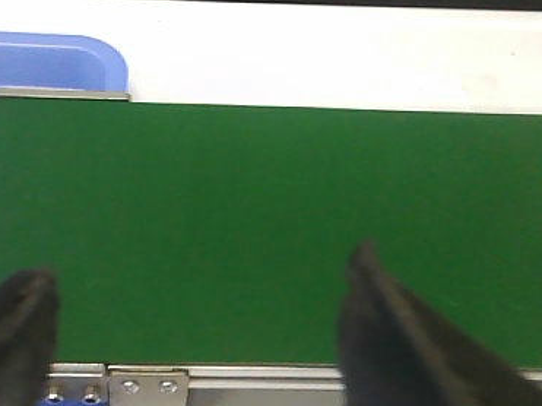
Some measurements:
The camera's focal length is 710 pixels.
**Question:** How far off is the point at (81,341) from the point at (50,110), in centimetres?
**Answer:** 13.4 cm

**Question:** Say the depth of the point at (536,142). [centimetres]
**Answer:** 40.6 cm

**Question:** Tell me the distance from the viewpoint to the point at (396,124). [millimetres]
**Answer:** 400 mm

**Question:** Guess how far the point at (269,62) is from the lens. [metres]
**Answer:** 0.514 m

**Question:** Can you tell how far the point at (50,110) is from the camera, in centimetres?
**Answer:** 37.1 cm

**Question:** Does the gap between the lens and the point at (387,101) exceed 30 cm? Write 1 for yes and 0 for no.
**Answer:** 1

